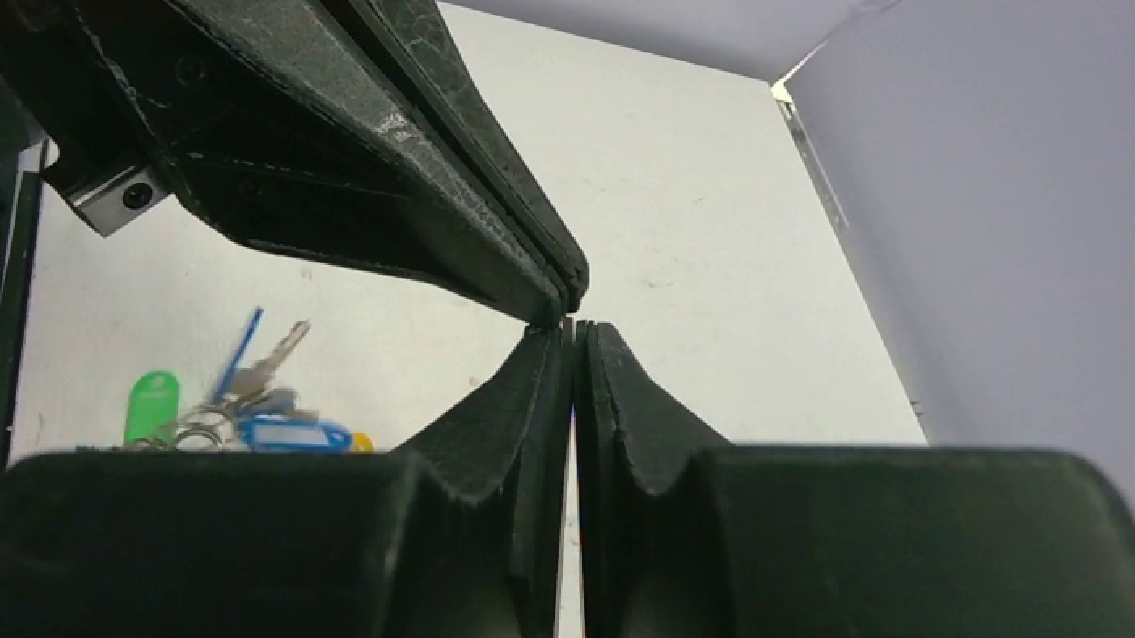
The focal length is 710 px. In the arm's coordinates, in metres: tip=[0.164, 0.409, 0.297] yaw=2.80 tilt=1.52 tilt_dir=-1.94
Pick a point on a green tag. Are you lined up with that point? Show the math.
Green tag: pixel (154, 396)
Spot straight below the gripper: (294, 586)
Gap right in the image ~ -0.091 m
Gap up in the image ~ 0.080 m
Image right, in the arm's axes = (cos(yaw), sin(yaw)) = (cos(2.80), sin(2.80)) = (-0.942, 0.335)
Image up, in the arm's axes = (-sin(yaw), cos(yaw)) = (-0.335, -0.942)
Move = gap right * image right + gap up * image up = -0.091 * (-0.942, 0.335) + 0.080 * (-0.335, -0.942) = (0.059, -0.106) m
New position = tip + move = (0.164, 0.409) + (0.059, -0.106) = (0.223, 0.303) m
Length of the move = sqrt(0.059**2 + (-0.106)**2) = 0.121 m
Lined up (within 0.02 m)? 0.121 >= 0.02, so no
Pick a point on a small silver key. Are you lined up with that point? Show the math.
Small silver key: pixel (254, 378)
Spot straight below the gripper: (294, 586)
Gap right in the image ~ -0.047 m
Gap up in the image ~ 0.101 m
Image right, in the arm's axes = (cos(yaw), sin(yaw)) = (cos(2.80), sin(2.80)) = (-0.942, 0.335)
Image up, in the arm's axes = (-sin(yaw), cos(yaw)) = (-0.335, -0.942)
Move = gap right * image right + gap up * image up = -0.047 * (-0.942, 0.335) + 0.101 * (-0.335, -0.942) = (0.010, -0.111) m
New position = tip + move = (0.164, 0.409) + (0.010, -0.111) = (0.174, 0.298) m
Length of the move = sqrt(0.010**2 + (-0.111)**2) = 0.111 m
Lined up (within 0.02 m)? 0.111 >= 0.02, so no
